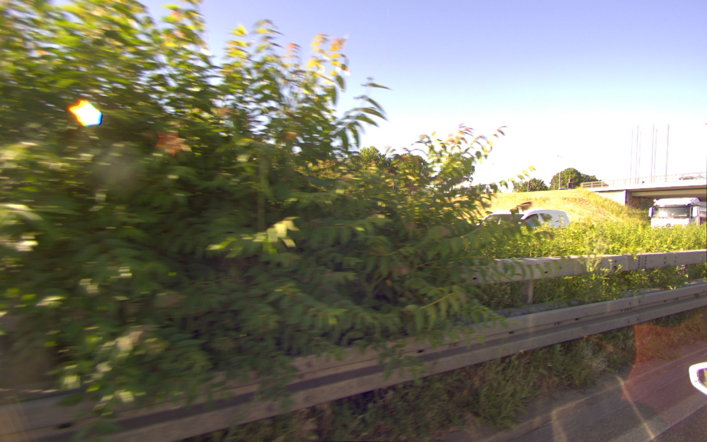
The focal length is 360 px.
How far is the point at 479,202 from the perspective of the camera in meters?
2.29

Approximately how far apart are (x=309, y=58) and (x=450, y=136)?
55.4 inches

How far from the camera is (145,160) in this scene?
1.58 m

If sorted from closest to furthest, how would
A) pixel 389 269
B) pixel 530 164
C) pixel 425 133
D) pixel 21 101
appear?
pixel 21 101
pixel 389 269
pixel 530 164
pixel 425 133

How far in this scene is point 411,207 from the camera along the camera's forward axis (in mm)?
2405

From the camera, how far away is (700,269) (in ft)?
21.9

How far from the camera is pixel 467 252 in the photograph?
2.49 m

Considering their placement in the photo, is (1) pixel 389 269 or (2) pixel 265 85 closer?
(2) pixel 265 85

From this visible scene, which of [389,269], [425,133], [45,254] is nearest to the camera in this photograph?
[45,254]

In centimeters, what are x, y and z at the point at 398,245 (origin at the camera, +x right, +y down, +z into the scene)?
(24, 12, 202)

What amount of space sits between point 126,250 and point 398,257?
4.54 feet

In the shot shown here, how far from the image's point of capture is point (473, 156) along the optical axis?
2296 mm

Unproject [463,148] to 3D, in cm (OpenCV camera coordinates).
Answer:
(69, -46, 234)

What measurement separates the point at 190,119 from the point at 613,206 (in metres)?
64.8

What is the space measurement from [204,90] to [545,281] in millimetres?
3829

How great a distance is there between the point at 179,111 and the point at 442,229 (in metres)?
1.64

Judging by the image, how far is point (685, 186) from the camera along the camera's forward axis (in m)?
50.4

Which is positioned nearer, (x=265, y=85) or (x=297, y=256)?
(x=297, y=256)

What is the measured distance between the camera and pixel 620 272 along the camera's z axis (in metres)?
5.21

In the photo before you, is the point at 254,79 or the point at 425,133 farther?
the point at 425,133

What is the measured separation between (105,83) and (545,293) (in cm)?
434

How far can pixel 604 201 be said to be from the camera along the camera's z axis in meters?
55.6

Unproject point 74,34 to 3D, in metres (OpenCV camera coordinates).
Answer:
(-0.89, -0.57, 1.14)
